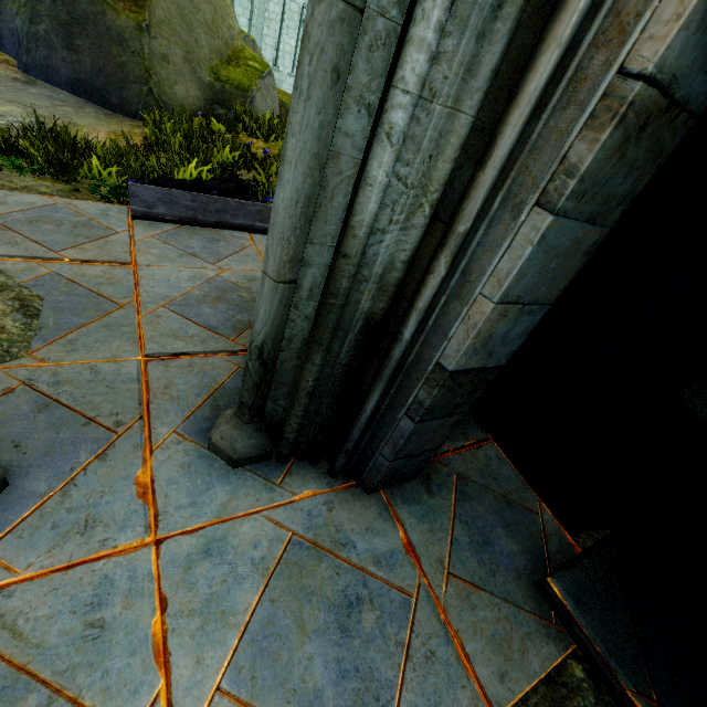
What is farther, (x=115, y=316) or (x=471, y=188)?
(x=115, y=316)

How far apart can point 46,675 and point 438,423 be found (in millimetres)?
1641

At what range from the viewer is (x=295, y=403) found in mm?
1641

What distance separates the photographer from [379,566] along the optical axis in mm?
1691

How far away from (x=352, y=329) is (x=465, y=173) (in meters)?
0.66

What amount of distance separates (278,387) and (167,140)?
16.7 feet

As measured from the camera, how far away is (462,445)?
7.99 feet

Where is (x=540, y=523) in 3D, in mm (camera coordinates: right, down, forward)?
(1151, 1043, 2174)

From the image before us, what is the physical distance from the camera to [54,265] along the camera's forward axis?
254 centimetres

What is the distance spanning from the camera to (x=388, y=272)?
1.26 metres

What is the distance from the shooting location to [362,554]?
67.3 inches

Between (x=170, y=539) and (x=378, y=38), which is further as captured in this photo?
(x=170, y=539)

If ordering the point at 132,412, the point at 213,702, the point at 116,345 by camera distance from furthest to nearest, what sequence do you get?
the point at 116,345 → the point at 132,412 → the point at 213,702

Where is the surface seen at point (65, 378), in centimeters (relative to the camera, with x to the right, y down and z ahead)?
(-156, 13, 191)

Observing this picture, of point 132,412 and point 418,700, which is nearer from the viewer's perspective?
point 418,700

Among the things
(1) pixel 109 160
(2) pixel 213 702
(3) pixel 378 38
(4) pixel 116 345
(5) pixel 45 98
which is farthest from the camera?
(5) pixel 45 98

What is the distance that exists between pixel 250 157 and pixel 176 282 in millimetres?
3714

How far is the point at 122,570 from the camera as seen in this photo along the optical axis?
1.38m

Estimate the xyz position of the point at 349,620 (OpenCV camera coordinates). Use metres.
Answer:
(-0.02, 1.12, 1.49)

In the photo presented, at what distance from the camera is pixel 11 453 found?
5.12 ft

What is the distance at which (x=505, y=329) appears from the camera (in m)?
1.33

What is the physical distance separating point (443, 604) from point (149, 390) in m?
1.90

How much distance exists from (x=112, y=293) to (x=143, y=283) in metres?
0.22
